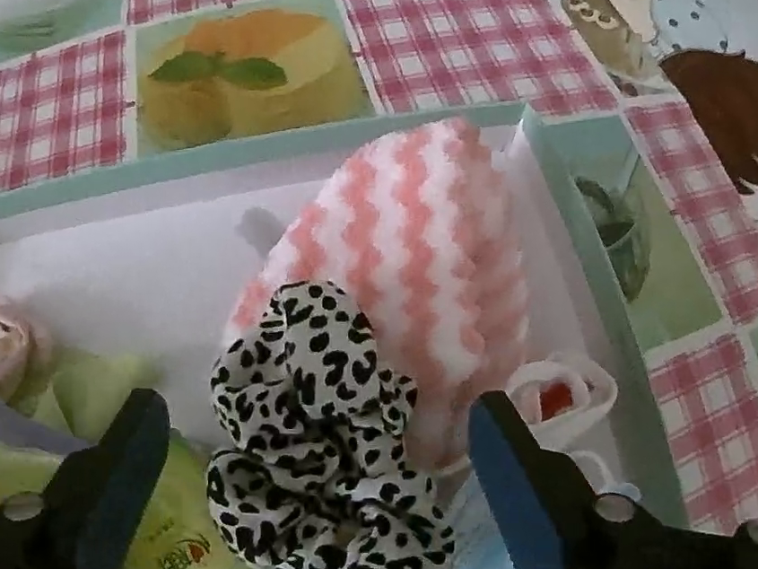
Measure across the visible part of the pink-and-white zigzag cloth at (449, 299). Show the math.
Actual span ≈ 8.2 cm
Opposite edges: (306, 204), (528, 352)
Apparent span = √((528 - 306)² + (352 - 204)²) = 267 px
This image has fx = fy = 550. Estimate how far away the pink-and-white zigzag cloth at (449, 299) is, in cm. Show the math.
Depth = focal length × actual span / apparent span = 550 × 8.2 / 267 = 16.9 cm
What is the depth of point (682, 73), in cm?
25.3
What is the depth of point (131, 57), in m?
0.28
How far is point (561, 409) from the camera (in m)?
0.14
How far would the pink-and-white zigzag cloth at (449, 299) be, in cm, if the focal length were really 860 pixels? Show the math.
Depth = focal length × actual span / apparent span = 860 × 8.2 / 267 = 26.4 cm
